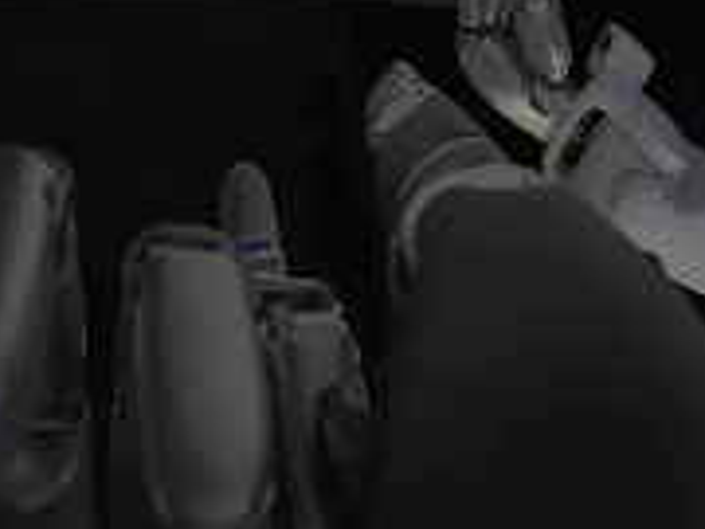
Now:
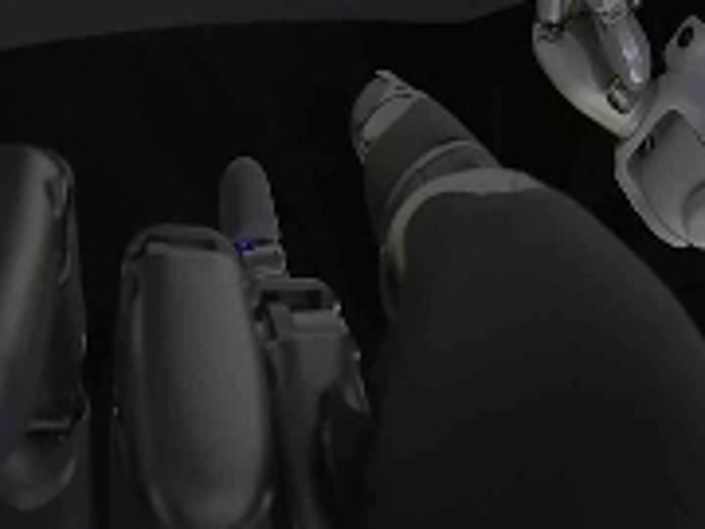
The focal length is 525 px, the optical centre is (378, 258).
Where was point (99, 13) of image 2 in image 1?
out of view
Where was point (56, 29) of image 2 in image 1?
out of view
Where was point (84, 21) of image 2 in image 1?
out of view
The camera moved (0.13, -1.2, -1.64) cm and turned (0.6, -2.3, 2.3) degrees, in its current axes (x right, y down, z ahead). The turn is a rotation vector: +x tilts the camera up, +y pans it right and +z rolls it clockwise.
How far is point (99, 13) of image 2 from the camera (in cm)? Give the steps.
In image 1: out of view, so can't triangulate
Depth ≈ 32.6 cm
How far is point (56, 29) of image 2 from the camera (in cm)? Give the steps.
In image 1: out of view, so can't triangulate
Depth ≈ 31.7 cm
